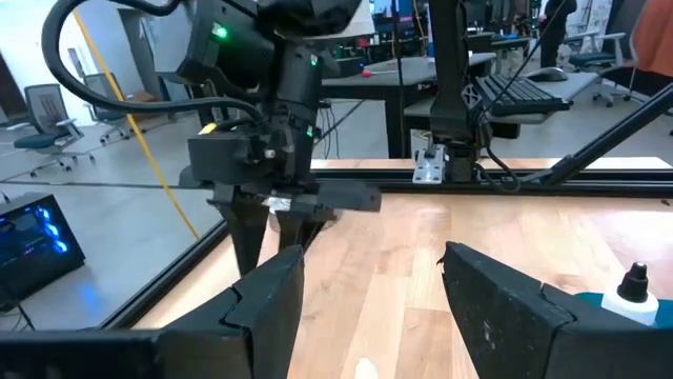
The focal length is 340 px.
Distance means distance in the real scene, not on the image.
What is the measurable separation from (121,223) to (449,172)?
8.833 feet

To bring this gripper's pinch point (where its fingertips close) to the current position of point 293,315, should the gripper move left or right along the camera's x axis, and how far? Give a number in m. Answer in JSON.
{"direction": "left", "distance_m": 0.022}

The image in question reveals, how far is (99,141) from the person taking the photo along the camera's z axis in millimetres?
5001

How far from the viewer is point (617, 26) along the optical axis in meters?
3.49

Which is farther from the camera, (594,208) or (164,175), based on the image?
(164,175)

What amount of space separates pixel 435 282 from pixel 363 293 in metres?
0.09

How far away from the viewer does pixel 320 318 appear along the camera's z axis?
37.1 centimetres

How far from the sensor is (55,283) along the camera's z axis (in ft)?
6.37

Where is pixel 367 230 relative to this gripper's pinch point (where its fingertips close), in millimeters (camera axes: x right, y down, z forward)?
(33, 37, 412)

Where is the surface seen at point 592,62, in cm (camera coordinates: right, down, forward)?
(275.2, -141.5, 365.7)

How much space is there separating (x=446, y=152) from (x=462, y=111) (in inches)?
3.73

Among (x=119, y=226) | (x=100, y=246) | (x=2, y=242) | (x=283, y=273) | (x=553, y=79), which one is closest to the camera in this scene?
(x=283, y=273)

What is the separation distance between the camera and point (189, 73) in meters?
0.22

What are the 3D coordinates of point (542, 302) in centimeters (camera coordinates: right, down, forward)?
(3.9, 2.1, 6.6)

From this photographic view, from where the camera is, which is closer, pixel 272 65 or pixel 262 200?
pixel 272 65

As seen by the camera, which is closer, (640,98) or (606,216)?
(606,216)

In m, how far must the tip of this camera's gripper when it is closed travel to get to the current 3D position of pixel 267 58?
0.20

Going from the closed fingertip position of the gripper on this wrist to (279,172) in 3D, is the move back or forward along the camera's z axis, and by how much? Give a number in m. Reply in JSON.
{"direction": "forward", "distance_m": 0.149}

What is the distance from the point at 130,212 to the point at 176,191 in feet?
1.41

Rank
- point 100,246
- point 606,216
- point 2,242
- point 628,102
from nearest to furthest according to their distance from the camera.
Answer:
1. point 606,216
2. point 2,242
3. point 100,246
4. point 628,102

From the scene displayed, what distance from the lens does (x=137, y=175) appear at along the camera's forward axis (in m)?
3.54

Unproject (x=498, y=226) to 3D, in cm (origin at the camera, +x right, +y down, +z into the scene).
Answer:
(22.9, 4.9, 48.7)

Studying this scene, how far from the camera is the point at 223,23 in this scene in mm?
227

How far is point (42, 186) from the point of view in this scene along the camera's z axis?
362.2 centimetres

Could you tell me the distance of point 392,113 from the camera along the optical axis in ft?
3.24

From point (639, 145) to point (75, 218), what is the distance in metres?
4.41

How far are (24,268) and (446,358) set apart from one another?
8.001ft
